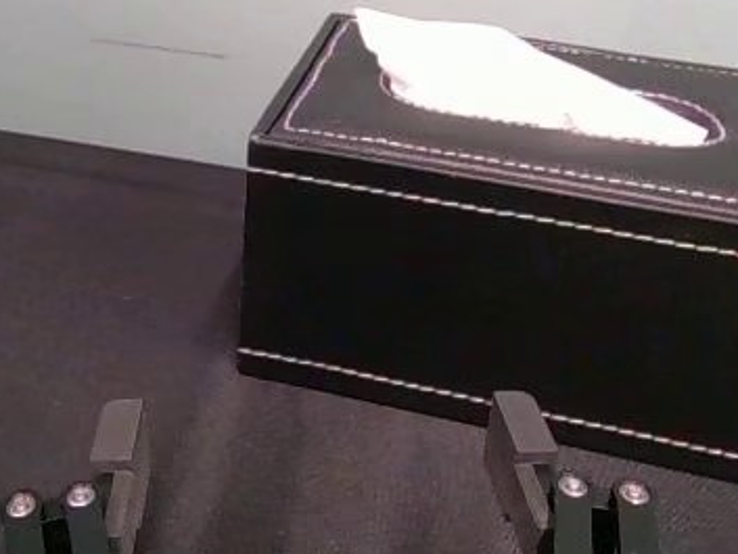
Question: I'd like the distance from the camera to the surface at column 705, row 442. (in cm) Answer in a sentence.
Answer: Along the camera's viewing axis, the surface at column 705, row 442 is 27.8cm out.

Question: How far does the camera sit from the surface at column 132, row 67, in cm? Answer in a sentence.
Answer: Seen from the camera, the surface at column 132, row 67 lies at a depth of 67.1cm.

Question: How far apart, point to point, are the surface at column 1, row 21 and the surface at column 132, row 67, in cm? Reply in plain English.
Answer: Straight-line distance, the surface at column 1, row 21 to the surface at column 132, row 67: 12.3cm.

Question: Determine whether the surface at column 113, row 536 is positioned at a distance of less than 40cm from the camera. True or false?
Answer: True

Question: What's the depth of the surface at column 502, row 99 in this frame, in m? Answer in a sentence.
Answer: In camera coordinates, the surface at column 502, row 99 has a depth of 0.272m.

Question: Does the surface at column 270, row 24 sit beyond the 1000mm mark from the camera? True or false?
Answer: False

